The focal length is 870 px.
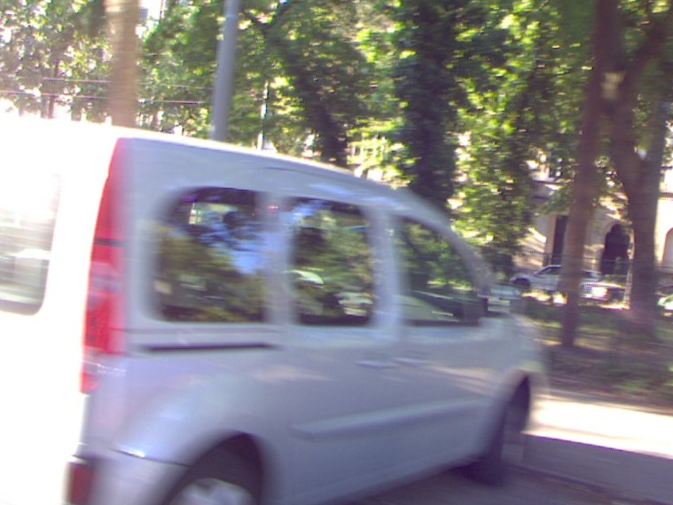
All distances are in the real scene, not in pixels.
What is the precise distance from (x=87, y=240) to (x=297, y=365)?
41.1 inches

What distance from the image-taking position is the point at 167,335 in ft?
10.2

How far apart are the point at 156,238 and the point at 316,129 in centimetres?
1263

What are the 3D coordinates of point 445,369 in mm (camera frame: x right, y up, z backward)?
(585, -602, -4618)

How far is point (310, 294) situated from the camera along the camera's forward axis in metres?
4.38

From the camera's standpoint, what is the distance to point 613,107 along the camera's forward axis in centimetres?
1088

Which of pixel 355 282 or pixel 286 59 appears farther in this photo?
pixel 286 59

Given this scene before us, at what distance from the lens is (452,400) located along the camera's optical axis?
4740mm

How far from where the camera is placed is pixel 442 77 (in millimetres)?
15719

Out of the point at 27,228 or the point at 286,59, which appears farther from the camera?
the point at 286,59

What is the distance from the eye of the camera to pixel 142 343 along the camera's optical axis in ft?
9.92

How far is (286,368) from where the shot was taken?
361 centimetres

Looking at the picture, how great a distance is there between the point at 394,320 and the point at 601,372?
593 cm

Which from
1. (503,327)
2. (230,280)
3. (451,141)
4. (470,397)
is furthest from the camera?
(451,141)

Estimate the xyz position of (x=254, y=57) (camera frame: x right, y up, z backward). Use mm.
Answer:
(-1482, 3449, -16372)

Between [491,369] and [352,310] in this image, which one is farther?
[491,369]

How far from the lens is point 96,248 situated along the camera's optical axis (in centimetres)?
280

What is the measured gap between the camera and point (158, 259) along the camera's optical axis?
3.08 meters

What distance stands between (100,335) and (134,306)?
0.49 ft

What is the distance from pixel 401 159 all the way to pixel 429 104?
1.13 m

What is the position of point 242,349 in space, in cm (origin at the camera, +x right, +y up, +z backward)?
(-36, -36, -341)

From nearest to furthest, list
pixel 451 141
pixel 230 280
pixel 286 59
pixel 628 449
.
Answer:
pixel 230 280 → pixel 628 449 → pixel 286 59 → pixel 451 141

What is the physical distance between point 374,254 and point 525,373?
1.82 meters
